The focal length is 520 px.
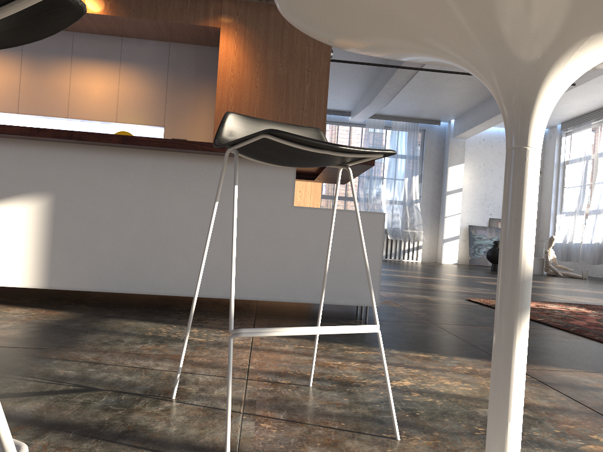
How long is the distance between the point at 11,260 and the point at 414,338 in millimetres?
2198

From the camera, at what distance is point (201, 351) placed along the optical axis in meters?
2.10

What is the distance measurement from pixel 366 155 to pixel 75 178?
2.14m

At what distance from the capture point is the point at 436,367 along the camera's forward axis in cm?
209

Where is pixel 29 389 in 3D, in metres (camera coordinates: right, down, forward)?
(-0.84, 0.43, 1.48)

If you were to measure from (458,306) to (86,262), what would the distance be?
282cm

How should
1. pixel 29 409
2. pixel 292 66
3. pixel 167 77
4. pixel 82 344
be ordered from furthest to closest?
pixel 167 77
pixel 292 66
pixel 82 344
pixel 29 409

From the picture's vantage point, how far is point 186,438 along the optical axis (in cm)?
121

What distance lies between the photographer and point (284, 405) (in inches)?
59.1

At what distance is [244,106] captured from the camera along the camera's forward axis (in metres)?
5.03

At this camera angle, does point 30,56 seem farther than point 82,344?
Yes

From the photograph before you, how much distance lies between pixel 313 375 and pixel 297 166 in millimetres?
795

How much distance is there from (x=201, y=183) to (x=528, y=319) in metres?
2.40

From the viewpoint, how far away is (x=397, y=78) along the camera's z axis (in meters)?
9.52

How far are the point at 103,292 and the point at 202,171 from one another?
135cm

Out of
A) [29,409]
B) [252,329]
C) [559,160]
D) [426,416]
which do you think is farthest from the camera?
[559,160]

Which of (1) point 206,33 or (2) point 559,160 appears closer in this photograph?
(1) point 206,33

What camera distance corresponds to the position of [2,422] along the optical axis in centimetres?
46

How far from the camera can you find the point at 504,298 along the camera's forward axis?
2.61 ft

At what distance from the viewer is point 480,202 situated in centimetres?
1497

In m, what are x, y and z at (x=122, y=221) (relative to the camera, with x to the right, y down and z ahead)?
(-1.11, -0.09, 2.88)

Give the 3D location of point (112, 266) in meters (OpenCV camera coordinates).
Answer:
(-1.16, 0.16, 2.88)

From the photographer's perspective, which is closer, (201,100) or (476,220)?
(201,100)
